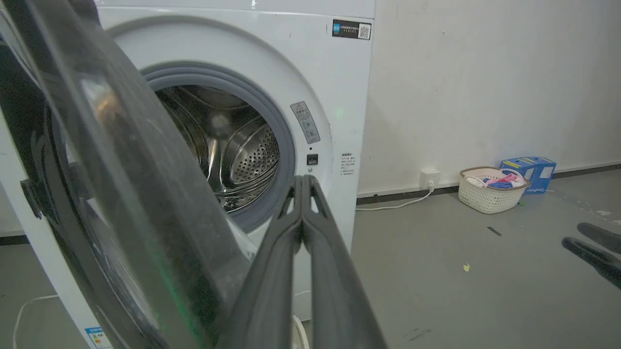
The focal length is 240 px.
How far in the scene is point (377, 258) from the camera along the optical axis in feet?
2.85

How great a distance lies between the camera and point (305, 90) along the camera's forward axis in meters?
0.40

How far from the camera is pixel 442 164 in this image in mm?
1221

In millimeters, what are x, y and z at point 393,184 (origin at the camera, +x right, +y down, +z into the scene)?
(433, 81, 1190)

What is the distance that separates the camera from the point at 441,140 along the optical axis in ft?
3.81

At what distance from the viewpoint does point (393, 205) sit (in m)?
1.19

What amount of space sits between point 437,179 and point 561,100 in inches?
32.73

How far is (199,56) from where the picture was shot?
1.156 feet

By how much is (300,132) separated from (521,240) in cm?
111.0

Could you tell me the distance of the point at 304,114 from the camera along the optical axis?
1.393ft

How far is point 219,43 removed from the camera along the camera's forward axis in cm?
35.1

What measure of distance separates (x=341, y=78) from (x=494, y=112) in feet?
3.82

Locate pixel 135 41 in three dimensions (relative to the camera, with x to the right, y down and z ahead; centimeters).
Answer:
(-24.6, -18.3, 32.7)

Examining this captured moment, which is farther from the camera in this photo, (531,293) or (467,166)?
(467,166)

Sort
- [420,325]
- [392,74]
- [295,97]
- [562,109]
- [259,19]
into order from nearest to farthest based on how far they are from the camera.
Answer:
[259,19], [295,97], [420,325], [392,74], [562,109]

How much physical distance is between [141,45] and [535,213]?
1.63m

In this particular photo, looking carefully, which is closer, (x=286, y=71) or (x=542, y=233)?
(x=286, y=71)
